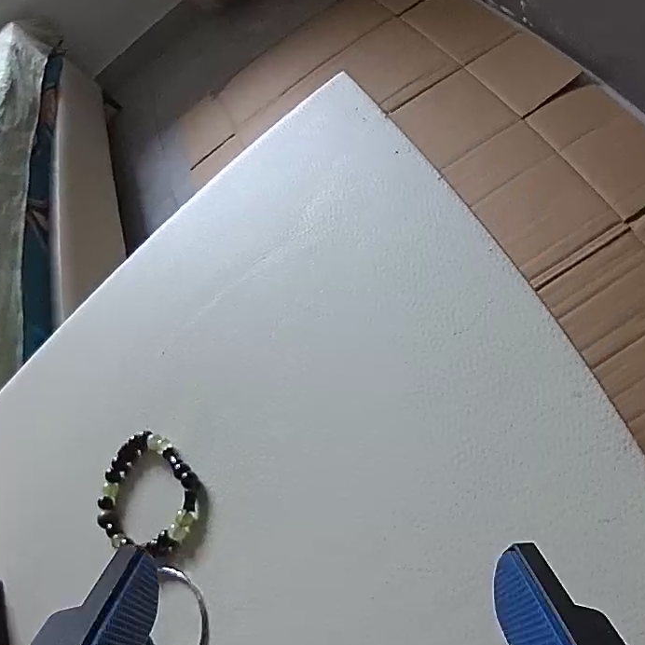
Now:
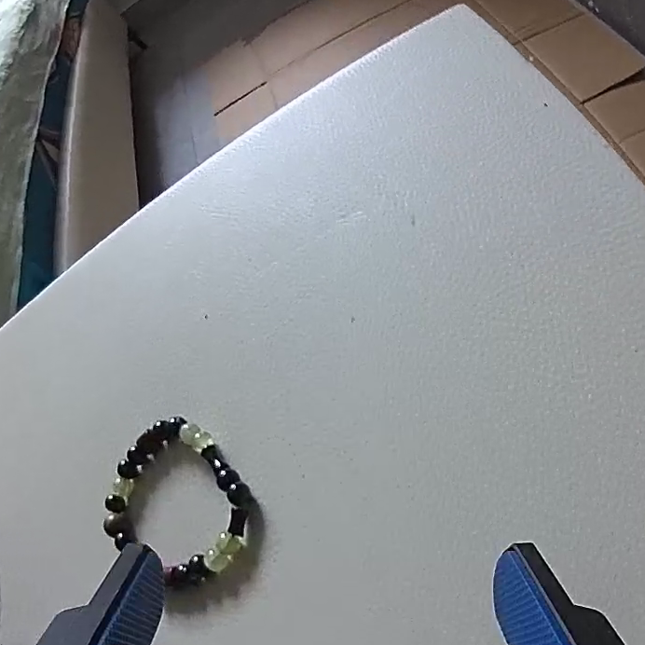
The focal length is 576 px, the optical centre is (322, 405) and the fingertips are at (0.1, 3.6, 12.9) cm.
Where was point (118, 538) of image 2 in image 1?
[108, 529]
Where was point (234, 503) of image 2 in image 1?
[186, 487]
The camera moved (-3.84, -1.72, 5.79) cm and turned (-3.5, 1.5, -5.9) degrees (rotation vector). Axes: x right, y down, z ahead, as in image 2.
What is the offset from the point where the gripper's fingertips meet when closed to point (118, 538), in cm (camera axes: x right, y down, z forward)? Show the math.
In image 1: (108, 529)
Lens distortion: noticeable, but triangulation still works here
With the camera's turn undone = (108, 529) rotated by (3.5, -1.5, 5.9) degrees = (83, 470)
Disparity in y = 470 − 538 = -68 px
Pixels from centre = 470 − 405 = 65 px
Depth = (focal length × move down − pixels from centre × move ahead) / disparity = (576 × (-1.72) − 65 × 5.79) / (-68) = (-990.72 − 376.35) / (-68) = -1367.07 / (-68) = 20.1 cm
Right of the camera ≈ -7.6 cm
Down from the camera ≈ 4.9 cm
Offset = (right, down, depth) − fingertips = (-7.6, 4.9, 20.1) − (0.1, 3.6, 12.9) = (-7.7, 1.3, 7.2) cm
If I closed now, would that point be between the fingertips? no
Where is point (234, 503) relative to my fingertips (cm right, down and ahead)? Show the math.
In image 1: (186, 487)
Lens distortion: small
With the camera's turn undone = (186, 487) rotated by (3.5, -1.5, 5.9) degrees = (165, 437)
Disparity in x = 165 − 234 = -69 px
Pixels from centre = 165 − 322 = -157 px
Depth = (focal length × move right − pixels from centre × move ahead) / disparity = (576 × (-3.84) − (-157) × 5.79) / (-69) = (-2211.84 − (-909.03)) / (-69) = -1302.81 / (-69) = 18.9 cm
Right of the camera = (x − centre x) × depth / focal length = (234 − 322) × 18.9 / 576 = -2.9 cm
Down from the camera = (y − centre y) × depth / focal length = (503 − 405) × 18.9 / 576 = 3.2 cm
Offset = (right, down, depth) − fingertips = (-2.9, 3.2, 18.9) − (0.1, 3.6, 12.9) = (-3.0, -0.4, 6.0) cm
If I closed now, would that point be between the fingertips? no
